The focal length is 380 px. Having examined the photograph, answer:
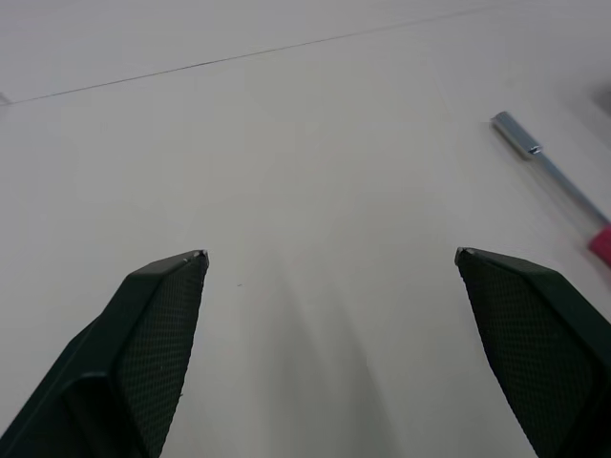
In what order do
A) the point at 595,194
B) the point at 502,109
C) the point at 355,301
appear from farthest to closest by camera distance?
the point at 502,109 → the point at 595,194 → the point at 355,301

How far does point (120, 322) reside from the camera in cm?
6.2

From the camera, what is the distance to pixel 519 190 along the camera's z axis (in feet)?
0.618

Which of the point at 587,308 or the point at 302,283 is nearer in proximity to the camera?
the point at 587,308

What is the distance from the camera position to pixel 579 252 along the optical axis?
0.546 feet

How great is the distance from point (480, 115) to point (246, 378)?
19.4 cm

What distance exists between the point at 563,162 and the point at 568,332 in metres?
0.174

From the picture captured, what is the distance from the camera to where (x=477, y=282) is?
3.62 inches

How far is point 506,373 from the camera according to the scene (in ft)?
0.257

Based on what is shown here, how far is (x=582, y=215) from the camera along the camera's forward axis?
17.8 centimetres

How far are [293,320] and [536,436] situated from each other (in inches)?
3.80

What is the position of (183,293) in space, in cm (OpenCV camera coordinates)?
(-2.7, 1.4, 8.4)

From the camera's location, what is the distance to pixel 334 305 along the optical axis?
0.155 meters

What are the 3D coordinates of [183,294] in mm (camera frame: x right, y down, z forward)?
(-27, 14, 84)

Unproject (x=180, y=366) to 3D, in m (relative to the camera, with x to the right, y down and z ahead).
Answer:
(-0.027, 0.030, 0.082)

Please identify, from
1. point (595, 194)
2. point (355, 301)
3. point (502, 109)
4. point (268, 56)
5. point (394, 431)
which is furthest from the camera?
point (268, 56)

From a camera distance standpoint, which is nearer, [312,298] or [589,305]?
[589,305]

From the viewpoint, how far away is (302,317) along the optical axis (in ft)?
0.502

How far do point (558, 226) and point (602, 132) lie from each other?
79mm

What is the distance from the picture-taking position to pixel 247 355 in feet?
0.471

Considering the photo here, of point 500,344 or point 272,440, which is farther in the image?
point 272,440

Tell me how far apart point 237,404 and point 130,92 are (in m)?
0.219

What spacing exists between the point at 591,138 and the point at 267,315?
0.658ft
